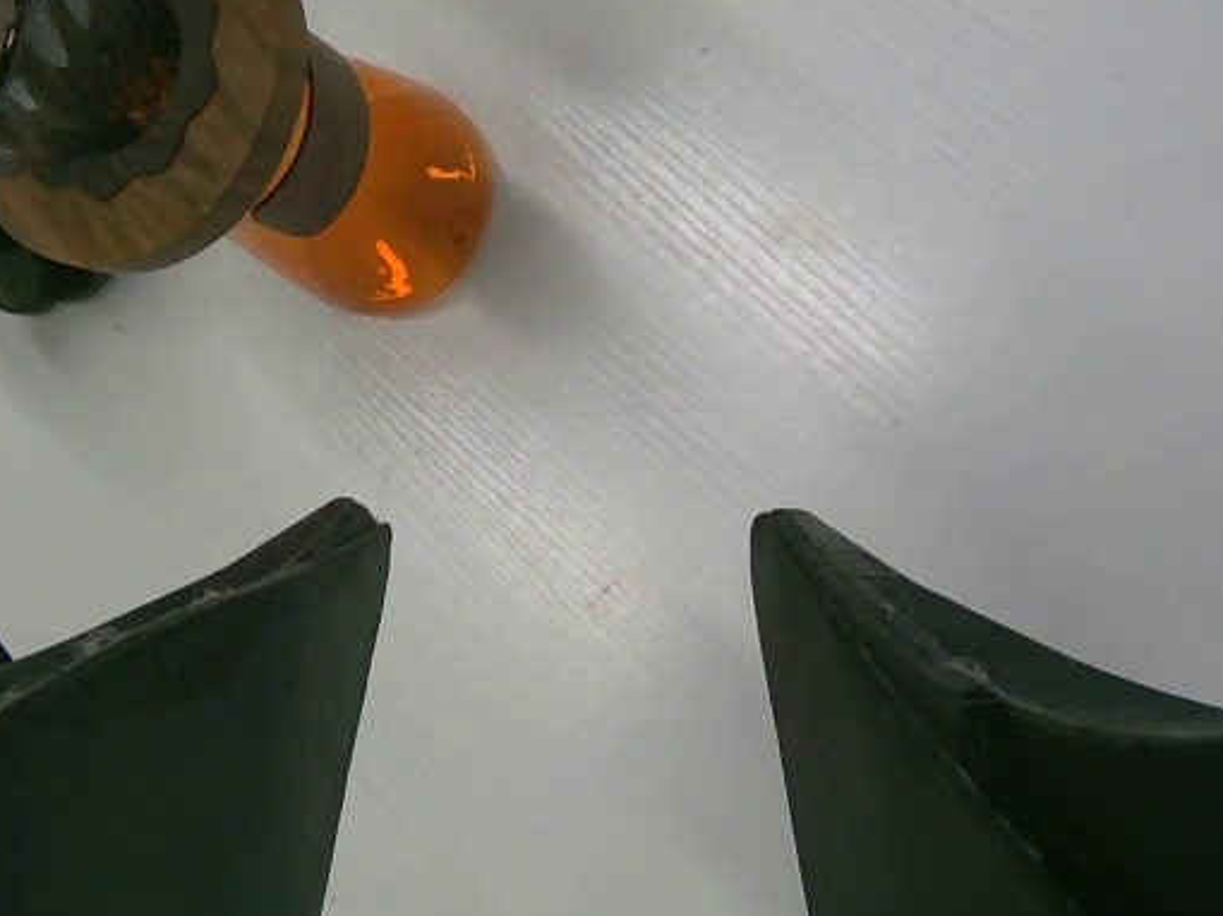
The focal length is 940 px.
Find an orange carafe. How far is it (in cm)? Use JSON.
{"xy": [372, 219], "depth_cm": 29.6}
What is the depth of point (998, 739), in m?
0.064
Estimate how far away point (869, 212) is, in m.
0.308
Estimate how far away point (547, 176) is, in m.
0.344
